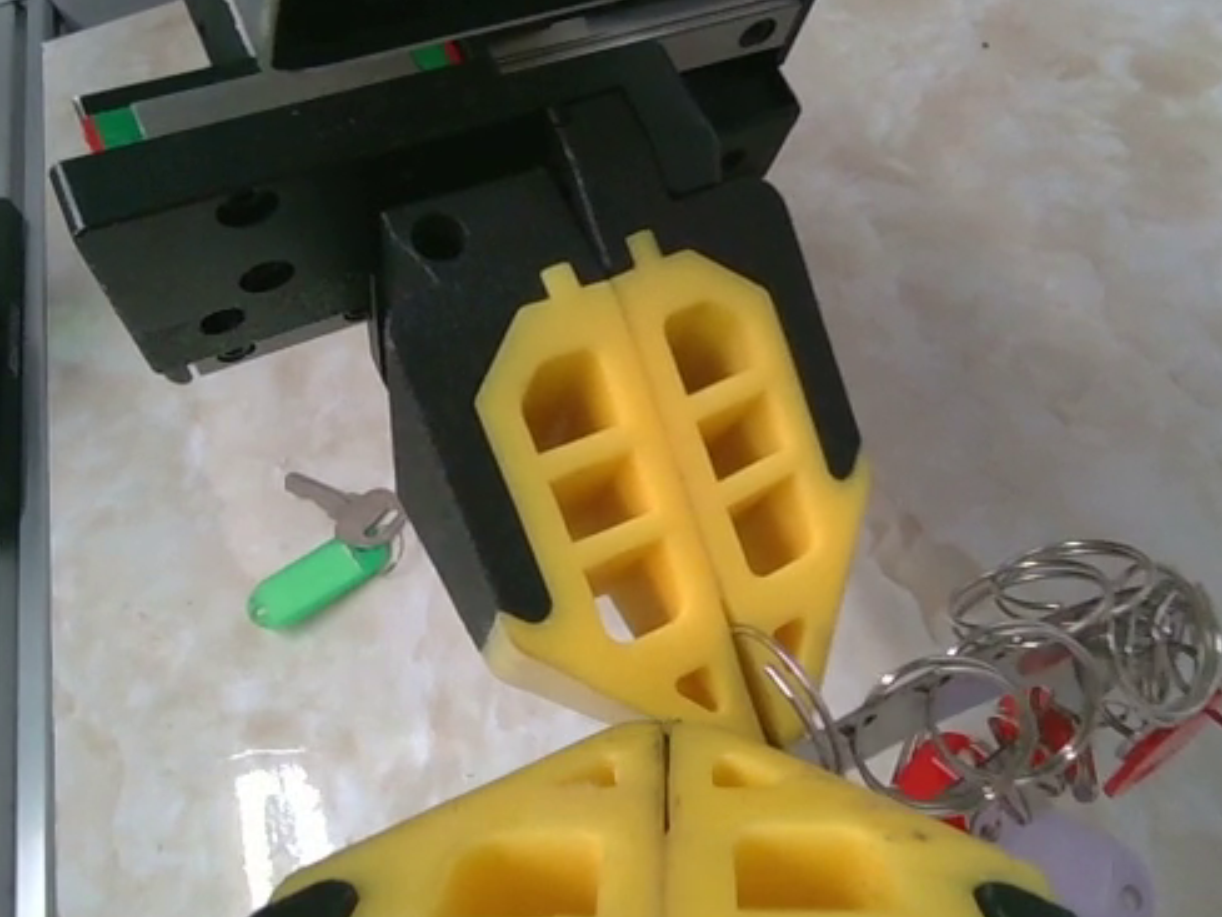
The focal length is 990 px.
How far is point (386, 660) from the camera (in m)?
0.31
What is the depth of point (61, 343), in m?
0.42
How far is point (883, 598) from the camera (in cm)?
30.7
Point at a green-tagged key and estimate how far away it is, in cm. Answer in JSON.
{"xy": [333, 570], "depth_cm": 32.7}
